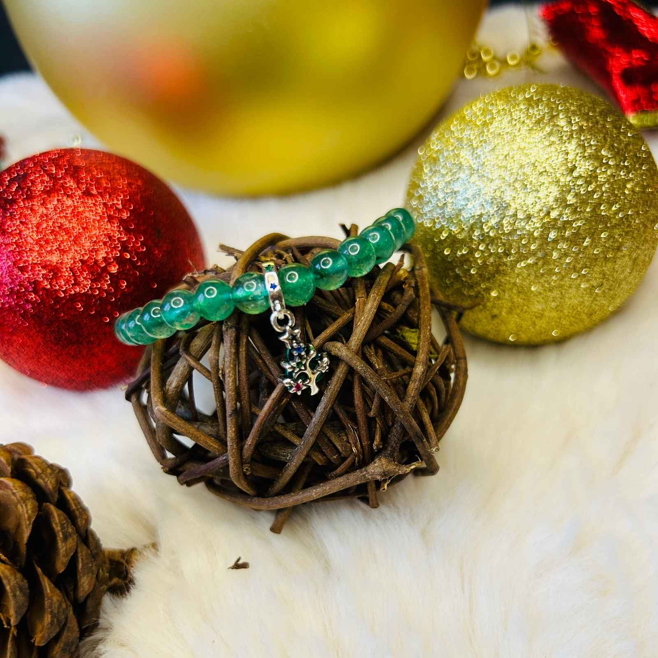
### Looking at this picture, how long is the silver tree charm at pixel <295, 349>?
approx. 27 millimeters

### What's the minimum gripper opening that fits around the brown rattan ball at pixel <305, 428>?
approx. 67 millimeters

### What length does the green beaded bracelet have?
approx. 63 millimeters

